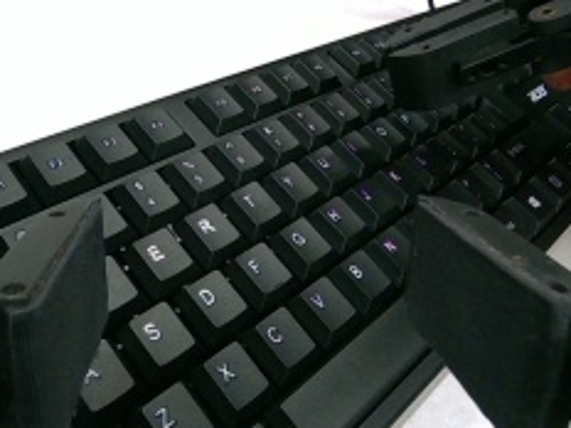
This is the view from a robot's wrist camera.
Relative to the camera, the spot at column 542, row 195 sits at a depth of 23.8 centimeters.
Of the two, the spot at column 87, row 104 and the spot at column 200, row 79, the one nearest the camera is the spot at column 87, row 104.
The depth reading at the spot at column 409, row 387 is 16.1 centimeters.
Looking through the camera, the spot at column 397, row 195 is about 20.3 centimeters away.
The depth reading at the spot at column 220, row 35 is 26.2 centimeters.
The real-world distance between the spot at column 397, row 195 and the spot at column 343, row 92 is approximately 5.4 centimeters.
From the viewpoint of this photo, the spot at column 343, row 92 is 22.8 centimeters away.
